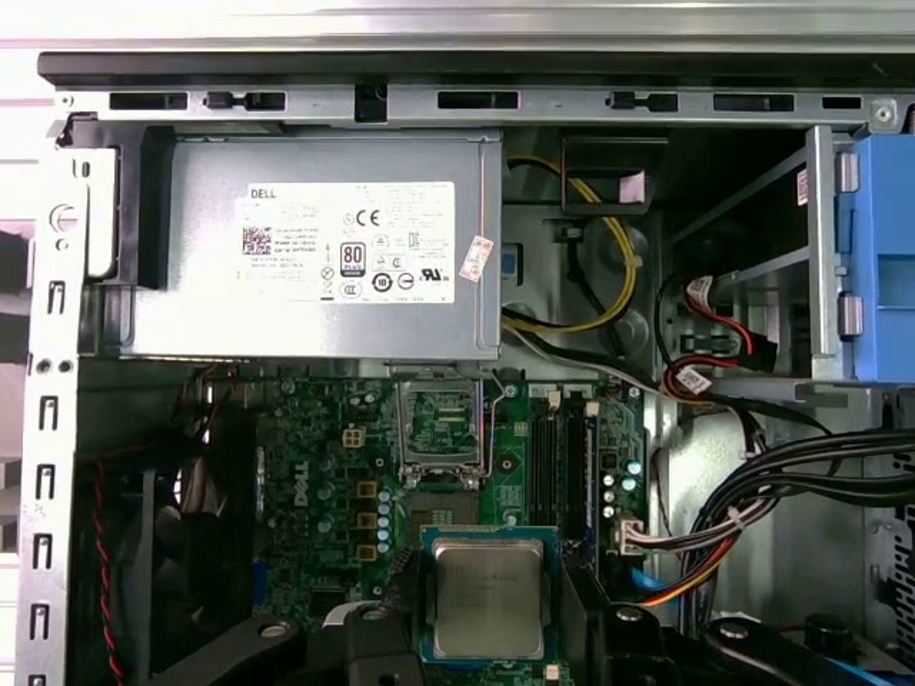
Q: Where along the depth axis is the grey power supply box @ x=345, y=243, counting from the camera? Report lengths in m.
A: 0.196m.
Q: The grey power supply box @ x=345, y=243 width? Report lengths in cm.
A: 7.8cm.
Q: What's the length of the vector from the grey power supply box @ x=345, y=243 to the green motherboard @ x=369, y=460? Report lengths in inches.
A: 6.7in.
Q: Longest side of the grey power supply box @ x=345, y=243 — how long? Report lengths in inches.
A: 4.6in.
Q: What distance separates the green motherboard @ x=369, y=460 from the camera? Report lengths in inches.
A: 13.1in.
